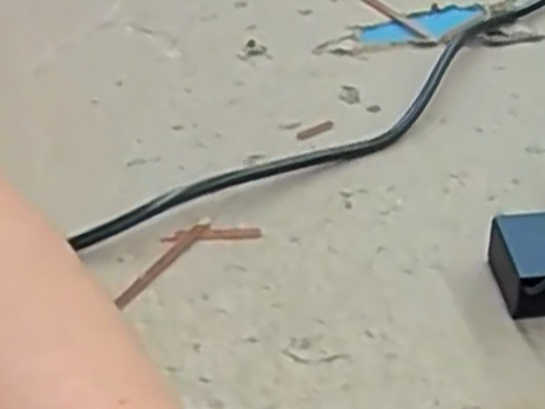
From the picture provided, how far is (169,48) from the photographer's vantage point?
432 mm

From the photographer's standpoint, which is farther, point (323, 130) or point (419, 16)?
point (419, 16)

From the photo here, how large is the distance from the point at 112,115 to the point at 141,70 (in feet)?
0.118

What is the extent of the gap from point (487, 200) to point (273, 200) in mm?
73

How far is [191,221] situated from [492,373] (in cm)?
11.2

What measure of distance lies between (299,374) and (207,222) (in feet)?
0.234

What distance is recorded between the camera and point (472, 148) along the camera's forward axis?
366 millimetres

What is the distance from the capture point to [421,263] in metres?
0.311

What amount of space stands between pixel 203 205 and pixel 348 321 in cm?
7.0

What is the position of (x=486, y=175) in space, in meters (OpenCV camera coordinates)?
(0.076, -0.010, 0.349)

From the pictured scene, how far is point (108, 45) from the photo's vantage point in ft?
1.451

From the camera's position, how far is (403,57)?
42.2 cm

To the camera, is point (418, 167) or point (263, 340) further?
point (418, 167)

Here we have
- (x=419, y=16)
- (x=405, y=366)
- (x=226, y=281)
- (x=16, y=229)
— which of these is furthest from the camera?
(x=419, y=16)

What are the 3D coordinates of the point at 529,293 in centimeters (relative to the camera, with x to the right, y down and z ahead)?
(7.3, 2.5, 27.6)

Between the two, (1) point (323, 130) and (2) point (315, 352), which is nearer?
(2) point (315, 352)

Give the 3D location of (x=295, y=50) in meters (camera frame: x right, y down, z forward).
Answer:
(0.010, -0.066, 0.426)

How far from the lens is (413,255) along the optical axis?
1.033 ft

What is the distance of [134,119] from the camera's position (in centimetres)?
38.9

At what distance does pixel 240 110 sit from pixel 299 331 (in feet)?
0.419

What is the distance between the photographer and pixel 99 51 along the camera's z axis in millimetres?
439

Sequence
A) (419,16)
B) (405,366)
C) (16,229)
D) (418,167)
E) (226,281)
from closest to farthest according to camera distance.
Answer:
(16,229)
(405,366)
(226,281)
(418,167)
(419,16)

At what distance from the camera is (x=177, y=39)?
0.436 metres
